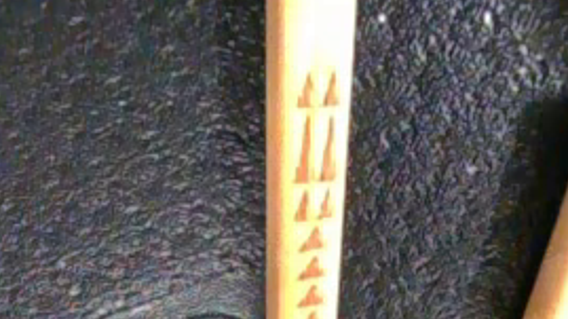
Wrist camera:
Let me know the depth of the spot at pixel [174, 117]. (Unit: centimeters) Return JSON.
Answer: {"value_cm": 7.2}
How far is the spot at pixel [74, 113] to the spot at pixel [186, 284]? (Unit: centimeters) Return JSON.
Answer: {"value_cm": 2.3}
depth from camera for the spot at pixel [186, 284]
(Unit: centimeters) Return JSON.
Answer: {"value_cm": 7.9}
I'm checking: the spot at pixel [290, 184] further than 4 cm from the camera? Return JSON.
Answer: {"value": true}
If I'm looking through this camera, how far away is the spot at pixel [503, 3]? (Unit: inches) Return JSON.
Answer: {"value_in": 2.5}
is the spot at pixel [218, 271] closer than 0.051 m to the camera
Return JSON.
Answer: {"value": false}
